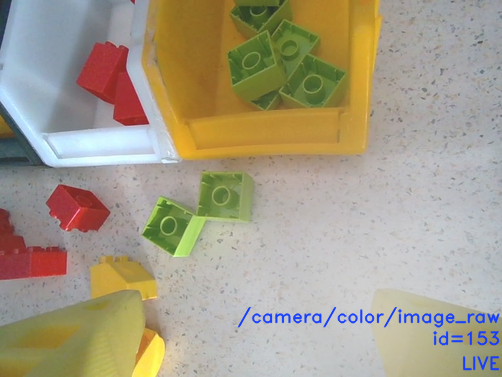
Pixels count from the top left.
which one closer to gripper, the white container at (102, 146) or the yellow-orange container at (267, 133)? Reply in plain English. The answer is the yellow-orange container.
